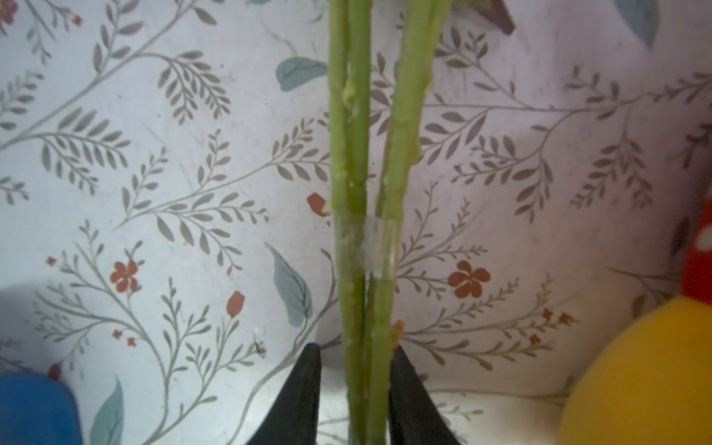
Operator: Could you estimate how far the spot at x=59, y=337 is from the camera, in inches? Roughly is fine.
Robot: ~4 in
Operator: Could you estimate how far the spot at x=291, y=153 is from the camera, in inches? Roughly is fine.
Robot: ~4 in
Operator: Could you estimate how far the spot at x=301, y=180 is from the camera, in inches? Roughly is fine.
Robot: ~4 in
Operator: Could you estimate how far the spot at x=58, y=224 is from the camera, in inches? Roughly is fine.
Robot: ~4 in
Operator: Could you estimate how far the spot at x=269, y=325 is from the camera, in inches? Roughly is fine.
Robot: ~4 in
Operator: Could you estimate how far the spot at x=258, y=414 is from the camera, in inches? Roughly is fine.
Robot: ~4 in
